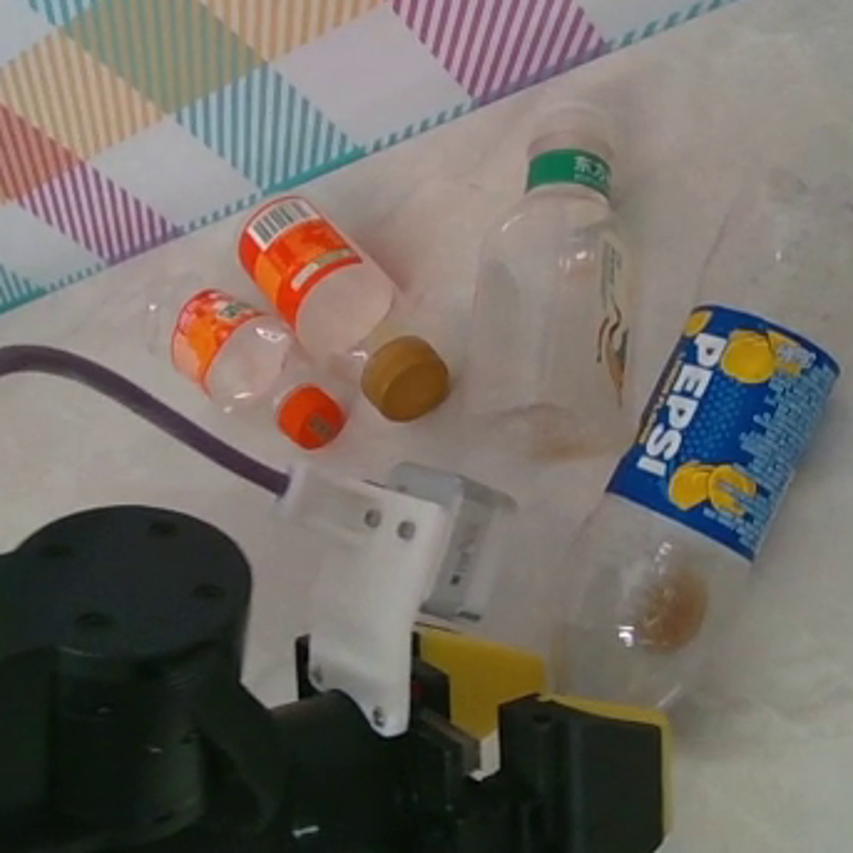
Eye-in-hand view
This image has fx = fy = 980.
Query: If this picture were rotated 90 degrees clockwise, which of the tan cap at <406, 374> or the green cap at <568, 165> would be further left? Answer in JSON.
Result: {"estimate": "the tan cap"}
Query: After a top-bottom mirror of this image, would the blue-capped Pepsi bottle at <667, 548> sit in the right or left half? Answer in JSON.
Result: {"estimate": "right"}
Query: Picture a shutter sliding up over the image from the bottom. Which gets covered first: the green cap at <568, 165> or the tan cap at <406, 374>? Answer in JSON.
Result: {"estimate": "the tan cap"}
Query: Suppose the picture is mirrored left-to-right. Is the tan cap at <406, 374> then to the left or right of the green cap at <568, 165>? Answer in JSON.
Result: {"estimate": "right"}
Query: Pick the item nearer the photo's left edge: the tan cap at <406, 374> or the blue-capped Pepsi bottle at <667, 548>? Answer in JSON.
Result: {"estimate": "the tan cap"}
